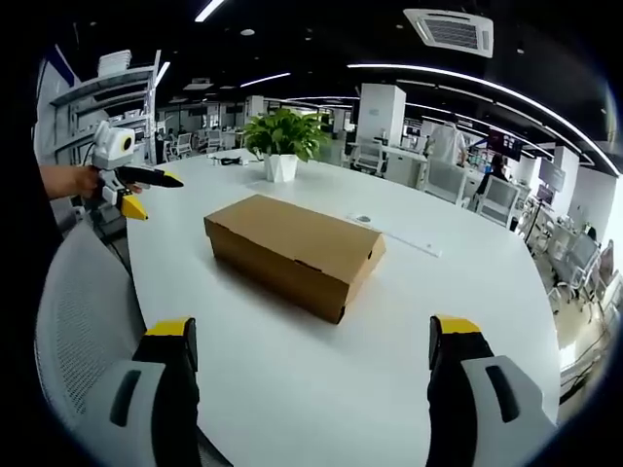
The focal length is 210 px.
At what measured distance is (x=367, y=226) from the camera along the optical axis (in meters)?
0.574

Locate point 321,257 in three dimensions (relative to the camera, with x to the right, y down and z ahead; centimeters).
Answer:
(1.2, 3.6, 28.2)

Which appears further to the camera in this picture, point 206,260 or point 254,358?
point 206,260

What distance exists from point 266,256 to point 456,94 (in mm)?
6133

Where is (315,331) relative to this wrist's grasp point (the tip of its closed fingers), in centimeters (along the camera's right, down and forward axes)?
(-0.7, 9.1, 14.9)

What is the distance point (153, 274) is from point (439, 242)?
0.731 meters

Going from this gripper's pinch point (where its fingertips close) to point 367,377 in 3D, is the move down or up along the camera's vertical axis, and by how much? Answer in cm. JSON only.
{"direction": "down", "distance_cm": 13.5}

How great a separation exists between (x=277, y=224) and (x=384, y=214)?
435 mm

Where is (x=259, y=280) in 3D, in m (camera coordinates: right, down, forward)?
(-0.093, 0.087, 0.345)

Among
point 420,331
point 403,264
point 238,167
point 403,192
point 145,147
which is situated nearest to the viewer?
point 420,331

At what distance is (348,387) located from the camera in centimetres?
19.9

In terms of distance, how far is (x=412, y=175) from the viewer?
2.981m

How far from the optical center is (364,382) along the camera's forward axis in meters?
0.205

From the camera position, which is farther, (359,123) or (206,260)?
(359,123)

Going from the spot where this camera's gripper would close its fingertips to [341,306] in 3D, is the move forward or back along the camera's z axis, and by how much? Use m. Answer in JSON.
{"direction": "forward", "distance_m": 0.137}

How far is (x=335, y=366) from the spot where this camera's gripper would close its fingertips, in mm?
159

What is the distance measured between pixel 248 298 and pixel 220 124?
24.362ft

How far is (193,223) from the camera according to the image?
0.521m

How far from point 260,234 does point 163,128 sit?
7.478 meters

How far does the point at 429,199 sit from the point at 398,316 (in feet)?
2.497

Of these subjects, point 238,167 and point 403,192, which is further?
point 238,167

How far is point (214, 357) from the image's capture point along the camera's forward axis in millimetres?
216

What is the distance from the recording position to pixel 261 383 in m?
0.196

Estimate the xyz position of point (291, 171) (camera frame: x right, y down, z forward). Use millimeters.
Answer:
(-94, -265, 886)

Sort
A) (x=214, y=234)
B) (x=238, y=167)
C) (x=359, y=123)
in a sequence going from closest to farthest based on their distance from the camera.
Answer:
(x=214, y=234)
(x=238, y=167)
(x=359, y=123)

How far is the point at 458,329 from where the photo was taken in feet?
0.259

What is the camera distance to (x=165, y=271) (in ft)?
1.116
